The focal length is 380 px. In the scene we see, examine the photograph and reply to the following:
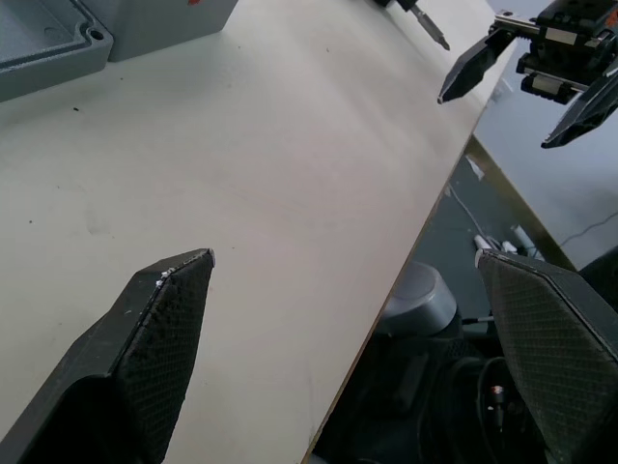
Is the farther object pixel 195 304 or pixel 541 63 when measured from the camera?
pixel 541 63

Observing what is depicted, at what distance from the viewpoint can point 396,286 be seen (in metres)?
0.221

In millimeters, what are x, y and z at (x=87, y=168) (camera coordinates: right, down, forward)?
(-82, -23, 139)

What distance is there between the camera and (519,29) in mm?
279

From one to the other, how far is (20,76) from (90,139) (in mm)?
29

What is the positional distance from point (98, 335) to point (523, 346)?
8.2 centimetres

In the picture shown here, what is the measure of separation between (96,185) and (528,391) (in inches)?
5.75

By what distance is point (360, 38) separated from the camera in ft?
1.055

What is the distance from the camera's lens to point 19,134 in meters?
0.130

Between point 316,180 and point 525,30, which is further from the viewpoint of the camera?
point 525,30

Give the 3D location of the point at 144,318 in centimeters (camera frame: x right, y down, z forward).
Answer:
(-2.8, 1.5, 6.5)

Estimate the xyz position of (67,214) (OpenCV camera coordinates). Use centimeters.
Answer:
(-8.3, -0.6, 12.8)

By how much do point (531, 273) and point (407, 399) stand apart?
256mm

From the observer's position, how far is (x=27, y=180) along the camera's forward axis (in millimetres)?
126

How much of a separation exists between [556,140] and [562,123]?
1.2 centimetres

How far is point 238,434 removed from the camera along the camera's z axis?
123 millimetres

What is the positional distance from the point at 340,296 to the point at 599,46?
245 millimetres

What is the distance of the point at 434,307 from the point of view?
1.328 ft

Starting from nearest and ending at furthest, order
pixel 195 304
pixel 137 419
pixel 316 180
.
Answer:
pixel 137 419 → pixel 195 304 → pixel 316 180

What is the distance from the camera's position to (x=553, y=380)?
6.9cm

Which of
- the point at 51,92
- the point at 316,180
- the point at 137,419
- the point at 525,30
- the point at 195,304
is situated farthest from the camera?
the point at 525,30

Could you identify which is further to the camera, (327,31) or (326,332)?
(327,31)

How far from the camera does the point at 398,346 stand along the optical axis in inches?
14.27
